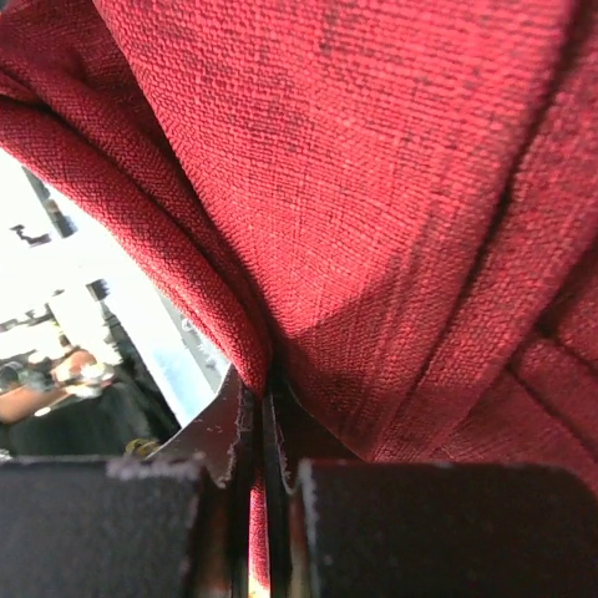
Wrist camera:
Must the end effector translate rightward to align with the red cloth at pixel (398, 196)? Write 1 for yes and 0 for no.
1
How far does the camera sit from the red cloth at pixel (398, 196) (inches)?
2.9 in.
